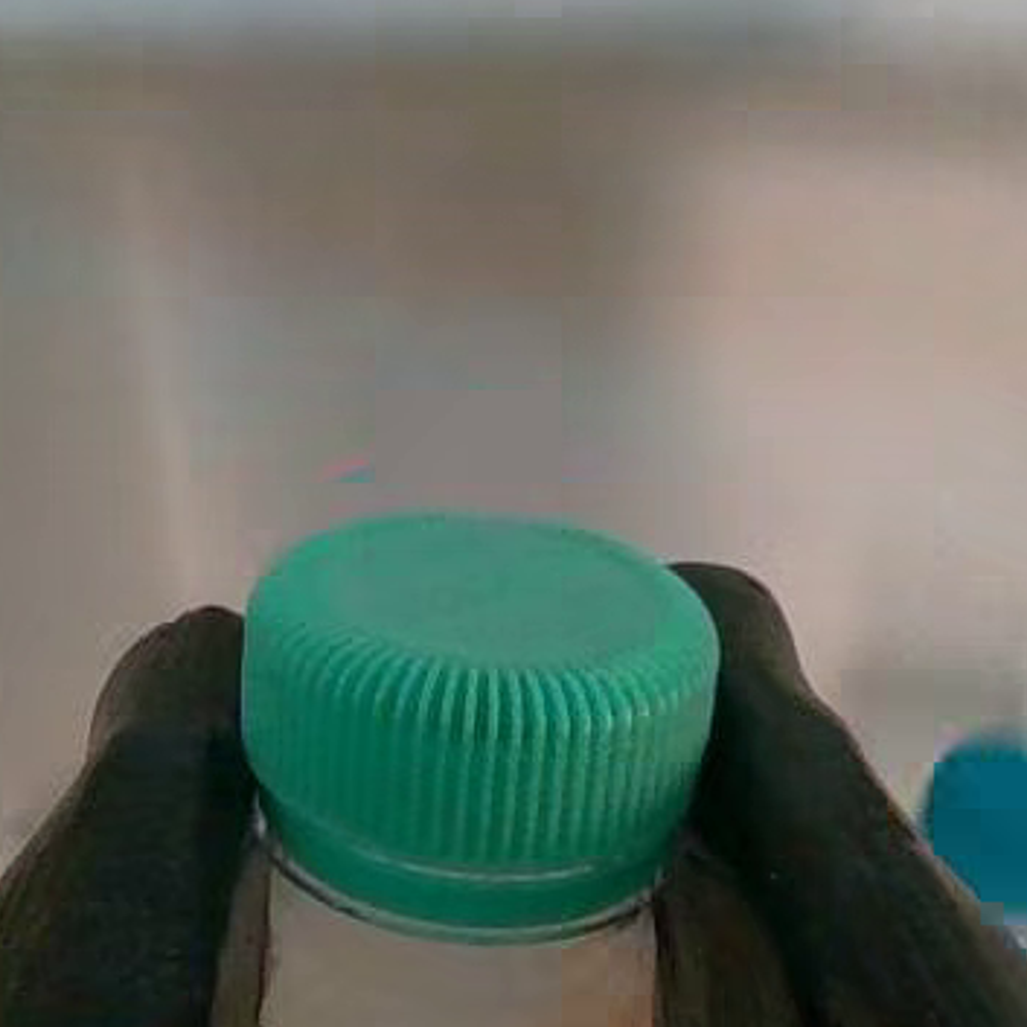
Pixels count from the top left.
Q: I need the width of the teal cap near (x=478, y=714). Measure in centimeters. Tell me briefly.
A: Width-wise, the teal cap near (x=478, y=714) comes in at 3 centimeters.
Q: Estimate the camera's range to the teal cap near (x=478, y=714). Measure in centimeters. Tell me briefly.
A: The z-distance from the camera to the teal cap near (x=478, y=714) is 7 centimeters.
